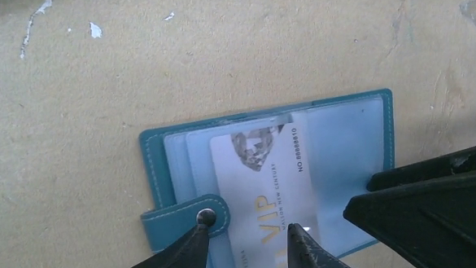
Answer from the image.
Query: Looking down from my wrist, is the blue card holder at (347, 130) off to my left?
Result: No.
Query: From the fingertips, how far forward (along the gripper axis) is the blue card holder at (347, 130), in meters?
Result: Close to 0.076 m.
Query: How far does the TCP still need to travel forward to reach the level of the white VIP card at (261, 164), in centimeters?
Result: Approx. 4.5 cm.
